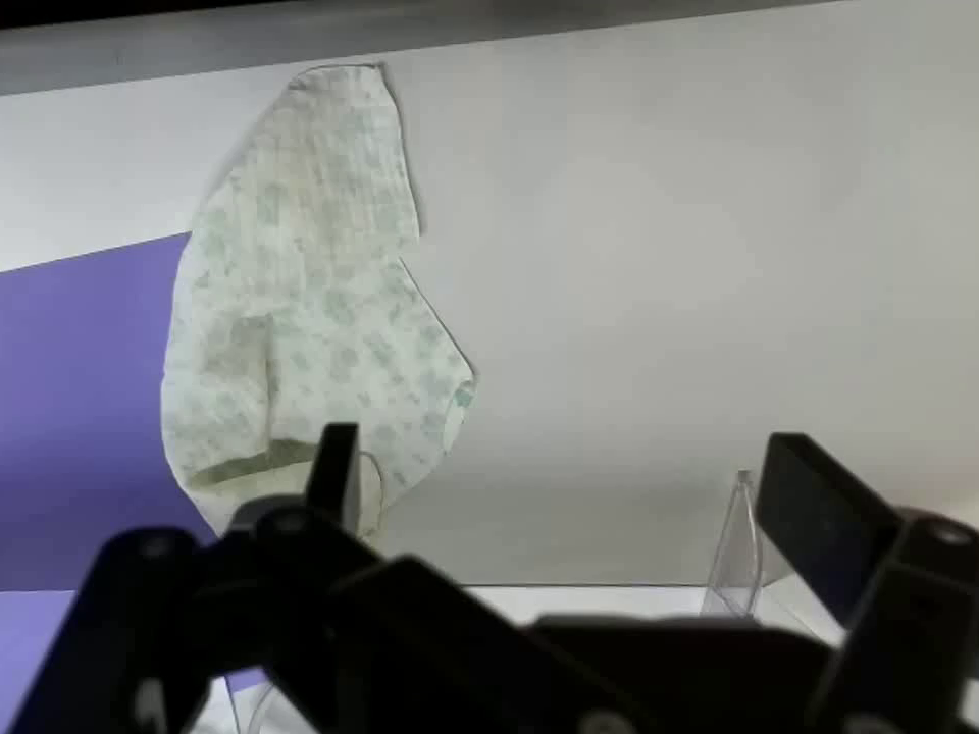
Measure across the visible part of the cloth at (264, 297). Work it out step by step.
True span ≈ 16.2 cm
Edge pixels: (173, 296), (425, 301)
Span in pixels = √((425 − 173)² + (301 − 296)²) = 252 px
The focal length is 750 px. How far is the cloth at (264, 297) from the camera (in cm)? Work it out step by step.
Distance from the camera = focal length × true span ÷ span in pixels = 750 × 16.2 ÷ 252 = 48.2 cm
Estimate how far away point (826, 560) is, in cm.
13.6
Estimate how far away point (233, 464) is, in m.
0.474
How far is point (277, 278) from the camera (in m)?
0.436
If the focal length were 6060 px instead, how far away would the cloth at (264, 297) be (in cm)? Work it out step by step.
Distance from the camera = focal length × true span ÷ span in pixels = 6060 × 16.2 ÷ 252 = 389.6 cm
